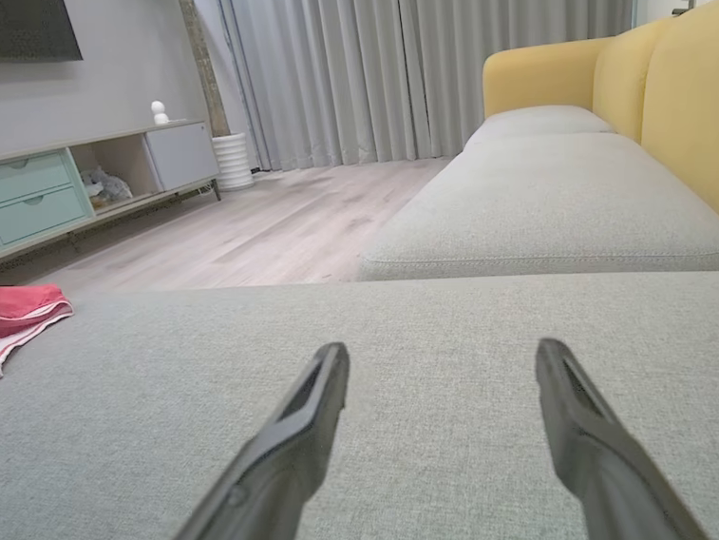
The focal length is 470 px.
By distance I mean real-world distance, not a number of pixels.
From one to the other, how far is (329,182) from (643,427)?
3170 mm

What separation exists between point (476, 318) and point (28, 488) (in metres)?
0.304

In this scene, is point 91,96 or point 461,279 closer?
point 461,279

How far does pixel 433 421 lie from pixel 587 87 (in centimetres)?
269.7

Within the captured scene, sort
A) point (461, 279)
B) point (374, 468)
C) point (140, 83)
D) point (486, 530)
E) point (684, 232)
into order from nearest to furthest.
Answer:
point (486, 530) → point (374, 468) → point (461, 279) → point (684, 232) → point (140, 83)

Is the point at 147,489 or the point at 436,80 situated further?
the point at 436,80

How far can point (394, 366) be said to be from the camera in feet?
1.026

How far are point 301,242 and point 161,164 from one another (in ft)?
3.877

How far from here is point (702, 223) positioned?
582 millimetres

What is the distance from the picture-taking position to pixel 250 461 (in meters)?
0.077

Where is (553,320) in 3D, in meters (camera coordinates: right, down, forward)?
(0.146, 0.038, 0.335)

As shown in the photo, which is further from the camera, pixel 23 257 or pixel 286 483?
pixel 23 257

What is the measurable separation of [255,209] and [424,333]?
260.6cm

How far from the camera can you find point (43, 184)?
2200 mm

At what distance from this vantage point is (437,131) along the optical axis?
367.7cm

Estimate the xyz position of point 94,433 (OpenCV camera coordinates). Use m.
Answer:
(-0.169, 0.105, 0.318)

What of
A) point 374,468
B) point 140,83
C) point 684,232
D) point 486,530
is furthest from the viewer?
point 140,83

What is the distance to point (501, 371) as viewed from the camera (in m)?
0.283

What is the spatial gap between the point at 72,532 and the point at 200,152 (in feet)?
10.050

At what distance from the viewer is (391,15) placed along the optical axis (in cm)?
351.2

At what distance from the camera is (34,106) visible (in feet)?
8.384

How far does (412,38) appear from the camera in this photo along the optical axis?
11.532ft

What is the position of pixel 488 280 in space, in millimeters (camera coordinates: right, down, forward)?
(126, 10, 449)
